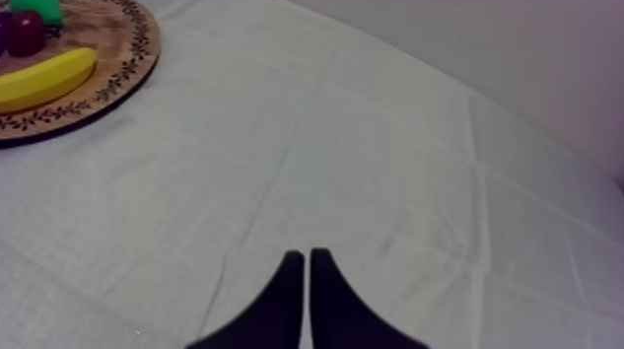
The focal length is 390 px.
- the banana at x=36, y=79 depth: 31.5 cm.
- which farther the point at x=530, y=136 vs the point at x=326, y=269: The point at x=530, y=136.
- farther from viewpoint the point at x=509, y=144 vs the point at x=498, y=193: The point at x=509, y=144.
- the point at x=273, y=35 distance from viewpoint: 52.5 cm.
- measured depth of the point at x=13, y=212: 26.0 cm.
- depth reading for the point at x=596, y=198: 49.9 cm.
